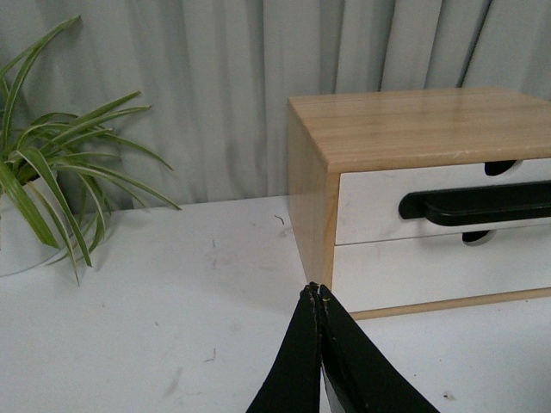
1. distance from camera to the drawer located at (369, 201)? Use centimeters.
32.0 centimeters
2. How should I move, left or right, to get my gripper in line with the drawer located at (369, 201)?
right
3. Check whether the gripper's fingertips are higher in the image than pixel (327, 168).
no
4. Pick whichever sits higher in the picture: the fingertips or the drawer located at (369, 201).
the drawer located at (369, 201)
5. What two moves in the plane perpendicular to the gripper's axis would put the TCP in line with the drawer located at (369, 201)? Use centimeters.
right 7.9 centimeters; down 8.3 centimeters
